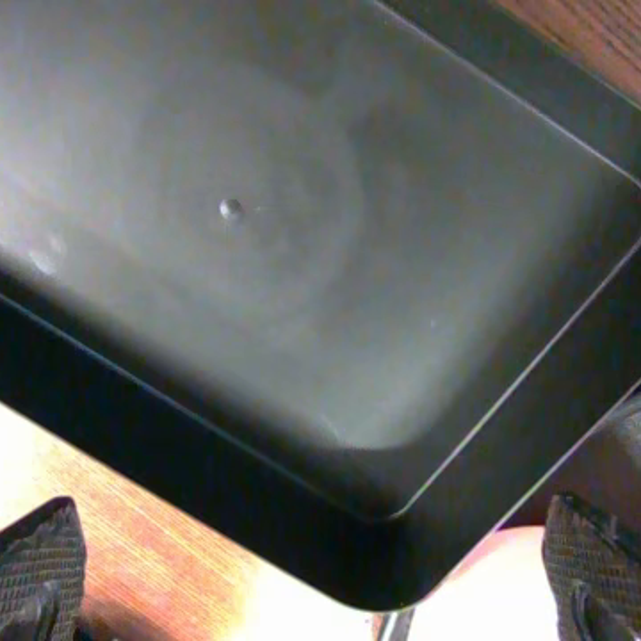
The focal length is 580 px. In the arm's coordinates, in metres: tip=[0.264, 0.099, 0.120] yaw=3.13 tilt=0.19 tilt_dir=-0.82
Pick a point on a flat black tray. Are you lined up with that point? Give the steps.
Flat black tray: pixel (266, 251)
Where the gripper would land: (366, 304)
Offset right in the image ≈ -0.038 m
Offset up in the image ≈ 0.020 m
Image right, in the arm's axes = (cos(yaw), sin(yaw)) = (cos(3.13), sin(3.13)) = (-1.000, 0.012)
Image up, in the arm's axes = (-sin(yaw), cos(yaw)) = (-0.012, -1.000)
Move = offset right × image right + offset up × image up = -0.038 × (-1.000, 0.012) + 0.020 × (-0.012, -1.000) = (0.038, -0.020) m
New position = tip + move = (0.264, 0.099) + (0.038, -0.020) = (0.302, 0.079) m
Length of the move = √(0.038² + (-0.020)²) = 0.043 m
Lined up (within 0.02 m)? 0.043 ≥ 0.02, so no
